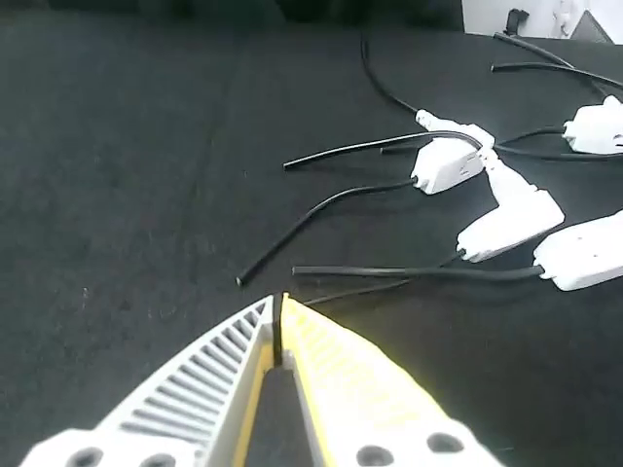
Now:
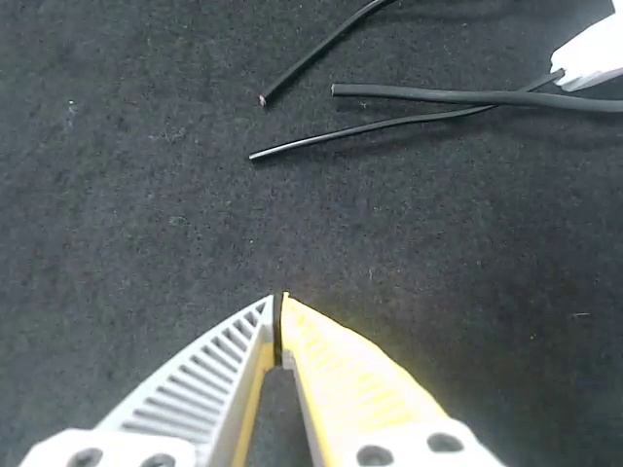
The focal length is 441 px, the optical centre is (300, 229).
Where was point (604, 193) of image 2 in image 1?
[509, 346]
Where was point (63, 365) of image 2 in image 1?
out of view
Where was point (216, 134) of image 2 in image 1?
[201, 309]
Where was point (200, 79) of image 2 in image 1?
[189, 265]
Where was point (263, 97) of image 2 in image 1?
[239, 279]
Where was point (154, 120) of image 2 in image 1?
[151, 299]
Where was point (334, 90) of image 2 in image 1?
[294, 271]
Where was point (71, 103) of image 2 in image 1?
[84, 288]
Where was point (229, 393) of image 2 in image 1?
on the gripper
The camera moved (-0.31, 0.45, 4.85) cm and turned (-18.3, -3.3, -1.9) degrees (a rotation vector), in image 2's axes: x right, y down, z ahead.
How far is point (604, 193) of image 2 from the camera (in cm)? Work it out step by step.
In image 1: (509, 346)
Lens distortion: small
Without the rotation = (509, 346) rotated by (18.3, 3.3, 1.9) degrees = (531, 211)
Shift in x = 531 - 604 = -73 px
Pixels from centre = 531 - 300 = 231 px
Depth = (focal length * move right - pixels from centre * move ahead) / shift = (441 * (-0.31) - 231 * 4.85) / (-73) = (-136.71 - 1120.35) / (-73) = -1257.06 / (-73) = 17.2 cm
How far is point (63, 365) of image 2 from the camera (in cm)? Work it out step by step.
In image 1: out of view, so can't triangulate
Depth by eye: about 14.9 cm
